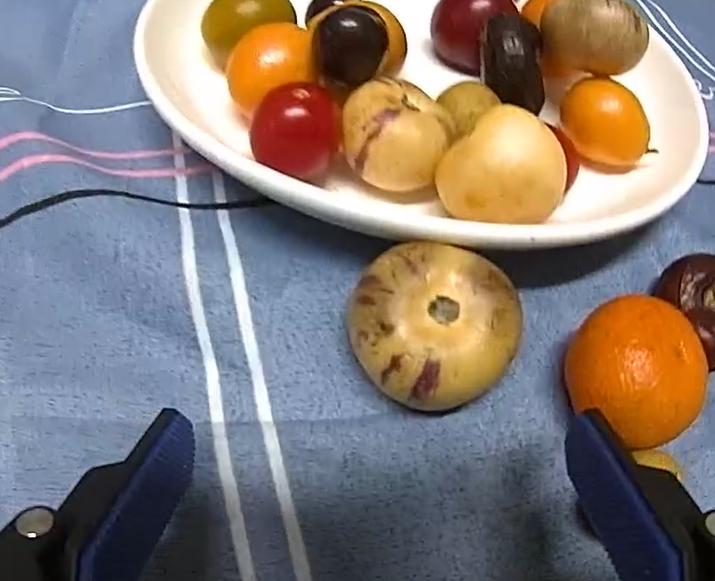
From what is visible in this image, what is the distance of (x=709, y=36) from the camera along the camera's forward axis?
0.967ft

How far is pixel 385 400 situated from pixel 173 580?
0.075 m

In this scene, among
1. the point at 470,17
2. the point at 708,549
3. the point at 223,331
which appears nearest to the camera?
the point at 708,549

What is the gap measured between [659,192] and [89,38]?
10.77 inches

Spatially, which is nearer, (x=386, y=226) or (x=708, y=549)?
(x=708, y=549)

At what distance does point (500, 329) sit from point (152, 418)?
0.095 metres

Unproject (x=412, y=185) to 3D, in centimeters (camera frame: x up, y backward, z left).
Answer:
(3.3, -16.6, -1.7)

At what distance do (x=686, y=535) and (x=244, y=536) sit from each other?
99 mm

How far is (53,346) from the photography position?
0.472 ft

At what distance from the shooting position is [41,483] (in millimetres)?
121

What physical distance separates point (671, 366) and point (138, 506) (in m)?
0.128

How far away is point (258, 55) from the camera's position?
17.1cm

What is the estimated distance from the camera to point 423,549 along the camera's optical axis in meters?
0.124

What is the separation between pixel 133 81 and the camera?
0.720 feet

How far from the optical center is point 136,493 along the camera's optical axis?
0.084 metres

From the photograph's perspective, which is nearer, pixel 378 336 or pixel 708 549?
pixel 708 549

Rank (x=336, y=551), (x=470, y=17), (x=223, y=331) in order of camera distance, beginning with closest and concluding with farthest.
(x=336, y=551)
(x=223, y=331)
(x=470, y=17)

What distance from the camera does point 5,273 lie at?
154 mm

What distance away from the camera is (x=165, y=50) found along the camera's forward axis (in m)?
0.192

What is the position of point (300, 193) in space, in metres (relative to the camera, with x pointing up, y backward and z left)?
(0.026, -0.141, 0.015)

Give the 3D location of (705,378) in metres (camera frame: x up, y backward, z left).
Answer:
(-0.026, -0.129, -0.099)

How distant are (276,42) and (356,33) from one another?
0.104 ft

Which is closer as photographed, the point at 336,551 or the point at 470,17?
the point at 336,551
